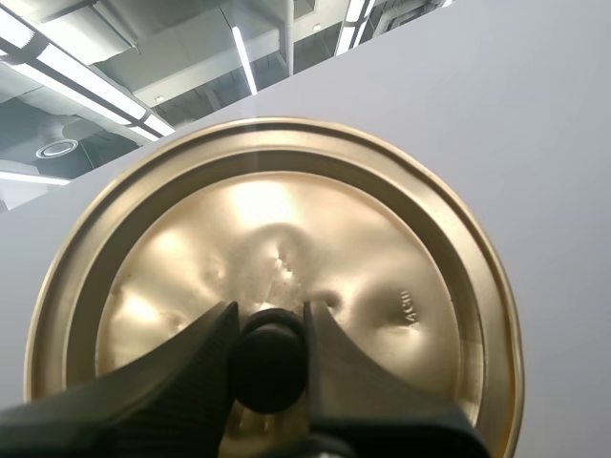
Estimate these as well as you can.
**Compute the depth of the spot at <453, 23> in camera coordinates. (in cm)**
Roughly 33.9 cm from the viewpoint.

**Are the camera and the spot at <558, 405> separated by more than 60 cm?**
nope

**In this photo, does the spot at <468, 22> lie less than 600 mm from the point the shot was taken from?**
yep

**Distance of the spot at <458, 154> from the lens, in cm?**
Depth: 29.7 cm.

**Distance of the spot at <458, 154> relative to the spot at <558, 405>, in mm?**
About 189 mm apart.

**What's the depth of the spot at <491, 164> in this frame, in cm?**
Depth: 29.3 cm.

